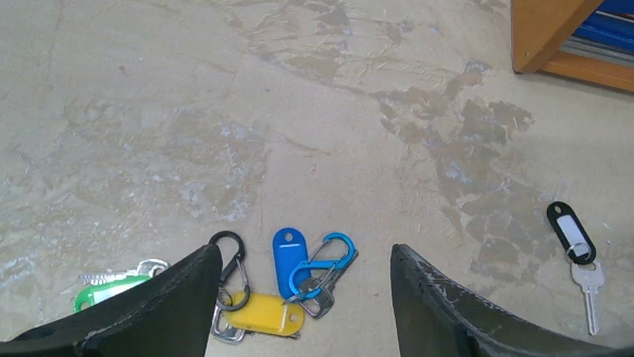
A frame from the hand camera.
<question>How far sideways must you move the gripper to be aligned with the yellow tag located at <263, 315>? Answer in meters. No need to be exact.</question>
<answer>Left by 0.03 m</answer>
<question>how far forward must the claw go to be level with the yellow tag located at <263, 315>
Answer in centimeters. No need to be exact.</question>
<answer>Approx. 3 cm</answer>
